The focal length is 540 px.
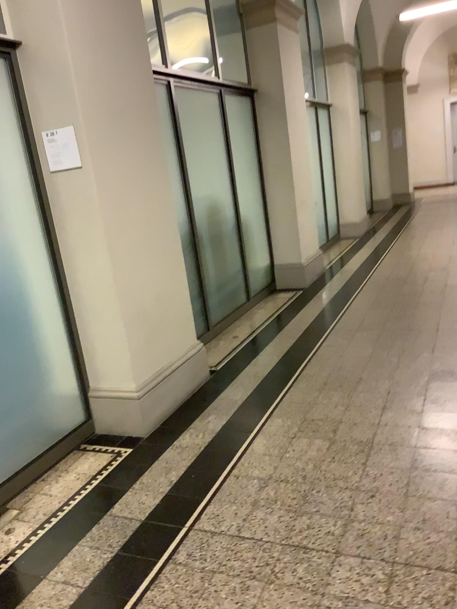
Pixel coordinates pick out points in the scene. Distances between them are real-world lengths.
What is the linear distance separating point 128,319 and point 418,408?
1.67 m

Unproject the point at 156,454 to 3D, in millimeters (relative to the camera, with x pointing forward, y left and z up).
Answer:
(2895, 386, -801)

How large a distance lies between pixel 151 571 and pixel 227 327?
2.96 m

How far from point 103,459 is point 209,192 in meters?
2.68

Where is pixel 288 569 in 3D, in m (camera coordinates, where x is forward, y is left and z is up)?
(1.94, -0.21, -0.94)

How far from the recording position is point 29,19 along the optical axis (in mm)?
2723

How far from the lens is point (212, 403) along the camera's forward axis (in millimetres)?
3437

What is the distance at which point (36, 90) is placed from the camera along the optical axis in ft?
9.21

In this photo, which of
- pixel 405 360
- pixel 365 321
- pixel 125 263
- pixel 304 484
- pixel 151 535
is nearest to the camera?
pixel 151 535

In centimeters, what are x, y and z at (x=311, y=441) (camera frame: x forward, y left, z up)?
(279, -43, -70)

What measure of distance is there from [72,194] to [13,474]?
1.46 metres

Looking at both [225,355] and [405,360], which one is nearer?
[405,360]

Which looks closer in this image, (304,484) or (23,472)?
(304,484)

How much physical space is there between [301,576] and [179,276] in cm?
212

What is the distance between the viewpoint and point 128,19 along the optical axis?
3.04 m

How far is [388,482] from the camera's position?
2355mm

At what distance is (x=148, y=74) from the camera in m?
3.29

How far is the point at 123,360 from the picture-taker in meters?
3.07

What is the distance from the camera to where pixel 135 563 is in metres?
2.07

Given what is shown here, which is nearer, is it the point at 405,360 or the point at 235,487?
the point at 235,487

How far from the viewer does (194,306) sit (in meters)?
4.13

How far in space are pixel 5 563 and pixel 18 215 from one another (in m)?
1.66

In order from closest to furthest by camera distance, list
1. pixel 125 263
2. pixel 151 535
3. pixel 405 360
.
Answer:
pixel 151 535 < pixel 125 263 < pixel 405 360
